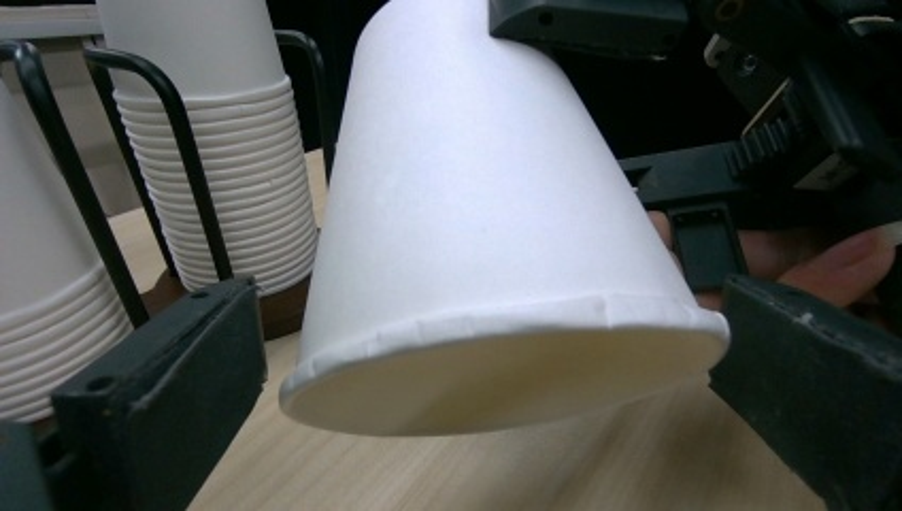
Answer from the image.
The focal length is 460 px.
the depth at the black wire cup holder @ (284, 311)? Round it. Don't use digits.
Nine inches.

